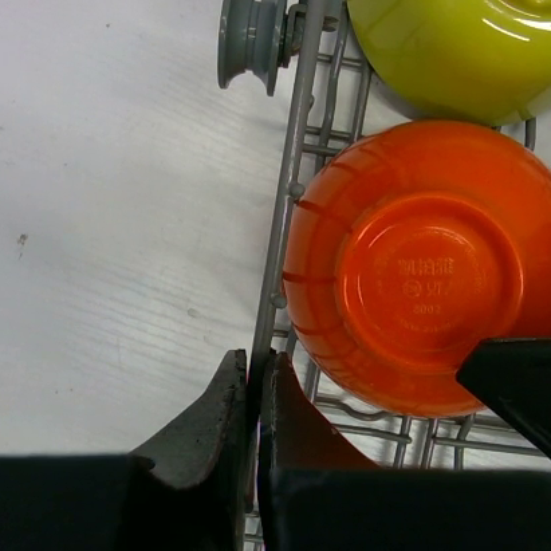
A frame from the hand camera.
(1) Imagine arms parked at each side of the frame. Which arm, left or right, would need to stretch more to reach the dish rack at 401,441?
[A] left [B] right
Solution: A
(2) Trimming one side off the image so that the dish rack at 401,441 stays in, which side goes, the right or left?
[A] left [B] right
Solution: A
